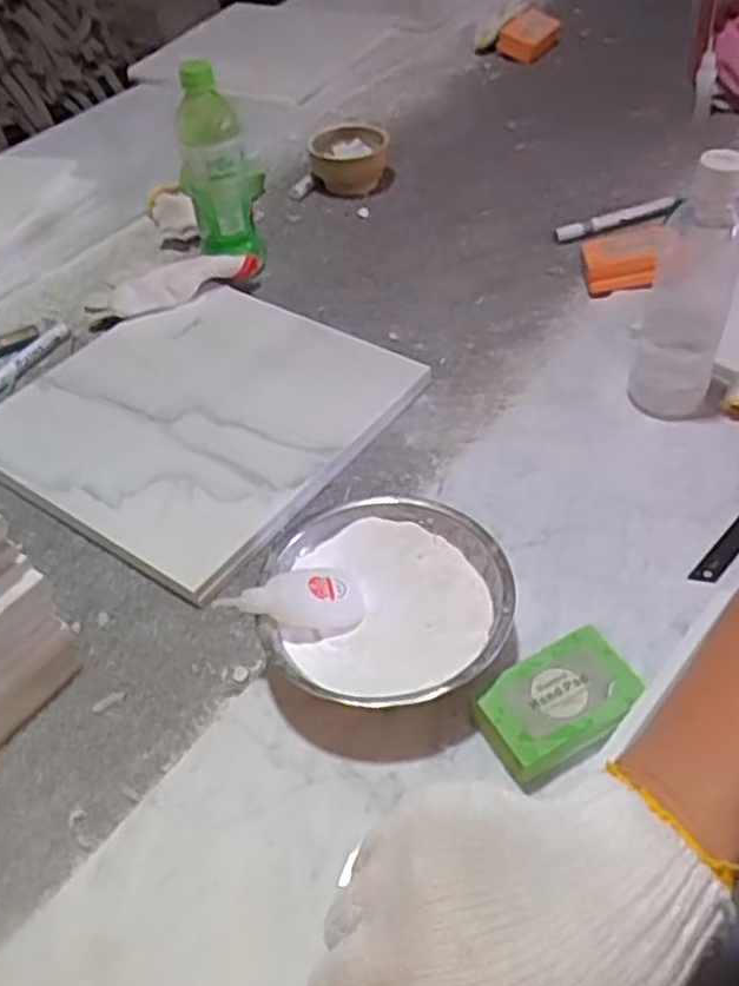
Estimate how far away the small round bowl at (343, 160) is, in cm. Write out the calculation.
Opposite edges: (308, 158), (387, 158)
True size: about 9.9 cm
Size in the image = 387 - 308 = 79 px
Focal length: about 820 px
Depth = focal length * true size / size in the image = 820 * 9.9 / 79 = 102.8 cm
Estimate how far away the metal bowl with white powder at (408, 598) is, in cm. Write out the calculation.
Opposite edges: (259, 617), (515, 617)
True size: about 17.1 cm
Size in the image = 515 - 259 = 256 px
Depth = focal length * true size / size in the image = 820 * 17.1 / 256 = 54.8 cm
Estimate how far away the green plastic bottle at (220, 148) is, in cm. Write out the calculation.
Opposite edges: (188, 59), (235, 255)
True size: about 20.4 cm
Size in the image = sqrt((235 - 188)^2 + (255 - 59)^2) = 202 px
Depth = focal length * true size / size in the image = 820 * 20.4 / 202 = 82.8 cm
